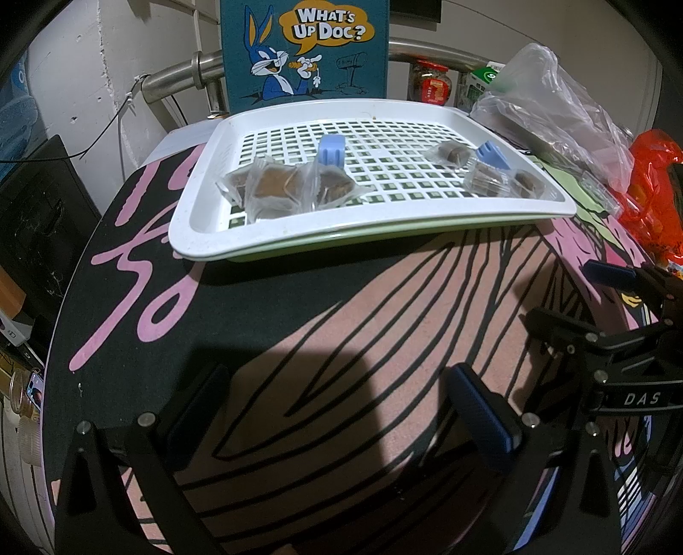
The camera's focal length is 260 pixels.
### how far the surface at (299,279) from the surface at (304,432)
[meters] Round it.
Just about 0.08 m.

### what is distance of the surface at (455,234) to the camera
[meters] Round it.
The camera is 0.17 m from the surface at (455,234).

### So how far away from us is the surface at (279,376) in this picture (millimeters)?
Estimated at 112 mm.

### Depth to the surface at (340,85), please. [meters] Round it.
0.33 m from the camera.

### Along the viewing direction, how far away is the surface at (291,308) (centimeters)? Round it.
Approximately 13 cm.

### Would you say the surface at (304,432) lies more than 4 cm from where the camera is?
yes

